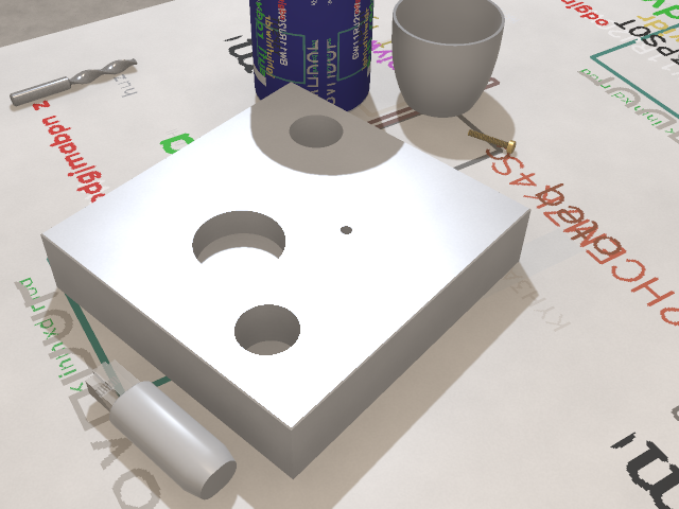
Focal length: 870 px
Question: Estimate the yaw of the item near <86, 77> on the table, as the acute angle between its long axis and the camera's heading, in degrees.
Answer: 56

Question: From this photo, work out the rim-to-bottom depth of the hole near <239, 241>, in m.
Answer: 0.011

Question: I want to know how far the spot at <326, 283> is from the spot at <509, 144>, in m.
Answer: 0.130

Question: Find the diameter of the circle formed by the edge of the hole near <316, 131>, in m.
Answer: 0.021

